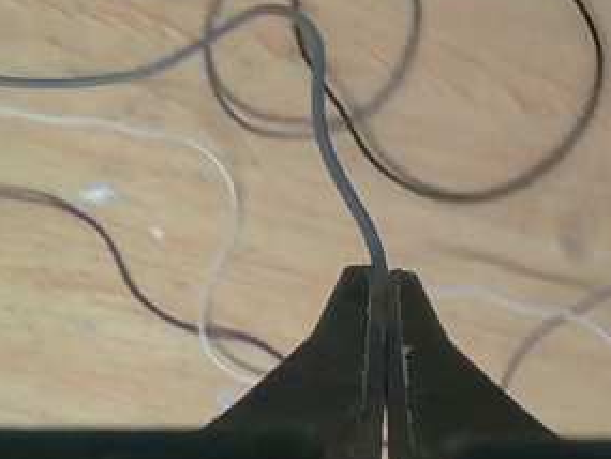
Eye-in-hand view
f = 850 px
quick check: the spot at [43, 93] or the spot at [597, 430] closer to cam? the spot at [597, 430]
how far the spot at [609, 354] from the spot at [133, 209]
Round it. 23 cm
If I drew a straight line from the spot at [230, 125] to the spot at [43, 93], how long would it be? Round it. 9 cm
